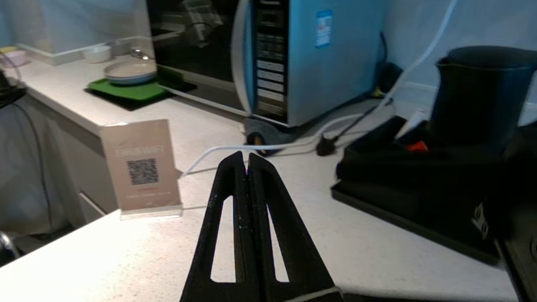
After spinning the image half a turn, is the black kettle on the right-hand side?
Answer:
no
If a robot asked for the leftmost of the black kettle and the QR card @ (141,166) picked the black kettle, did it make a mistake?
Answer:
yes
